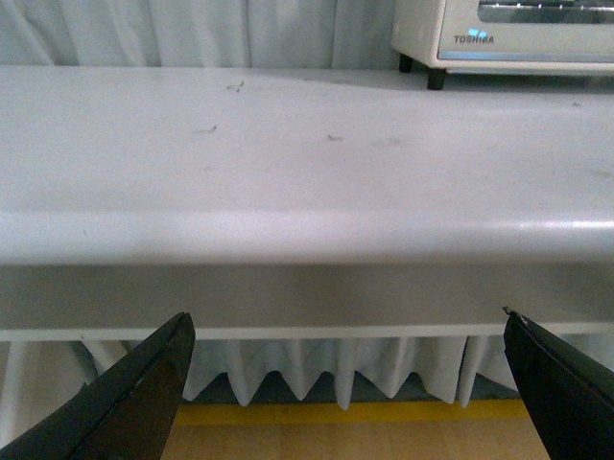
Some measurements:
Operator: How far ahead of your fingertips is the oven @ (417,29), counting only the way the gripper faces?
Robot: 0.426 meters.
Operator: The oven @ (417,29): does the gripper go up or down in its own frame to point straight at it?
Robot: Up.
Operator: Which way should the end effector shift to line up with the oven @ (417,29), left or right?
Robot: Right.
